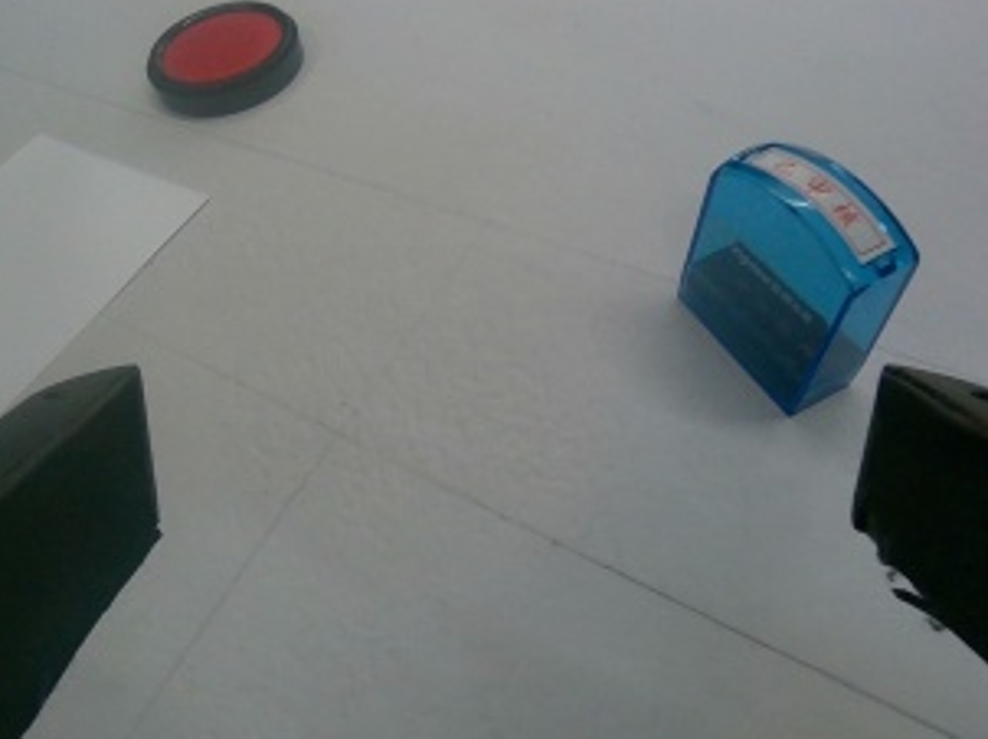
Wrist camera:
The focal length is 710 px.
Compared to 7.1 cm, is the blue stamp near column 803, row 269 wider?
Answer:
no
